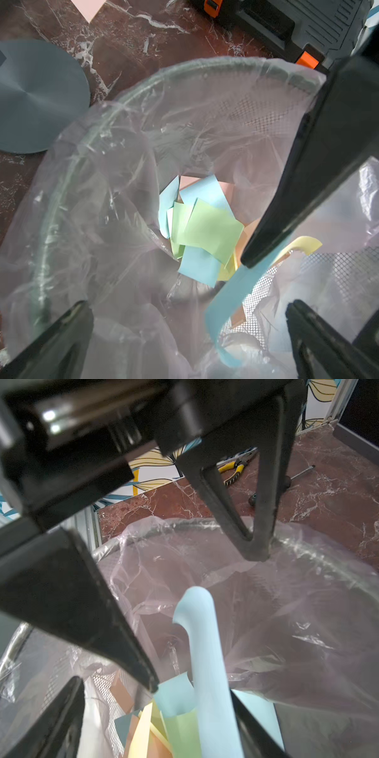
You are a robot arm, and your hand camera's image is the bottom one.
1. Work out how far the surface at <343, 454> is from the camera's viewpoint. [m]
0.58
2. Please determine whether the surface at <157, 401> is closer to the camera than the surface at <320, 579>. Answer yes or no.
yes
3. Estimate, in the real 3D scene, the distance from the surface at <340, 527> to the surface at <320, 579>. [m]
0.40
